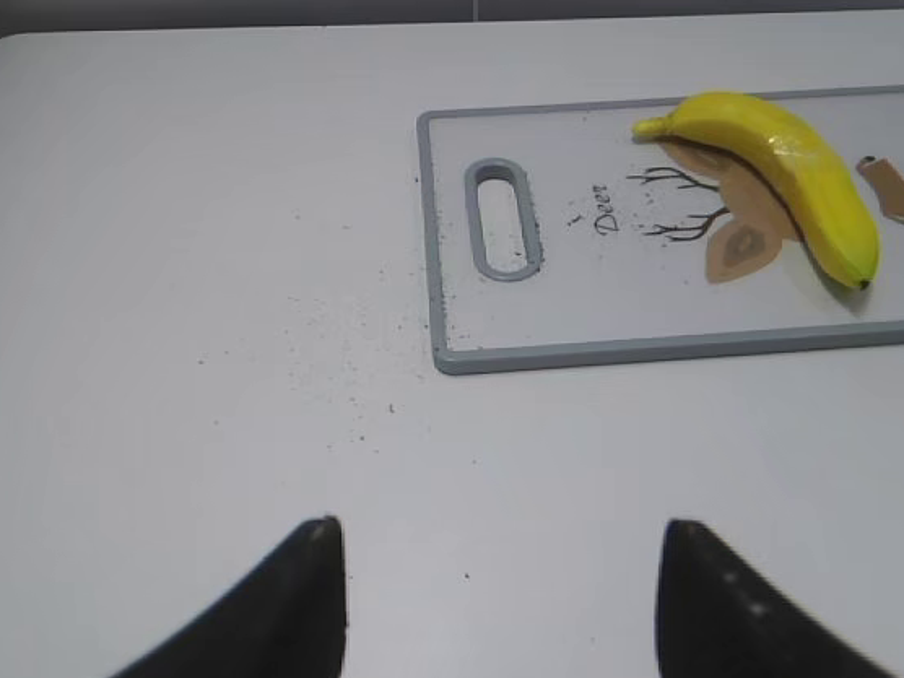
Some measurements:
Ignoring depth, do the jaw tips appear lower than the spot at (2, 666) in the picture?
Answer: no
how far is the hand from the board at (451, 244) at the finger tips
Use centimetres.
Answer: roughly 37.3 centimetres
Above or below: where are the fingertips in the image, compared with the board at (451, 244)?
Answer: below
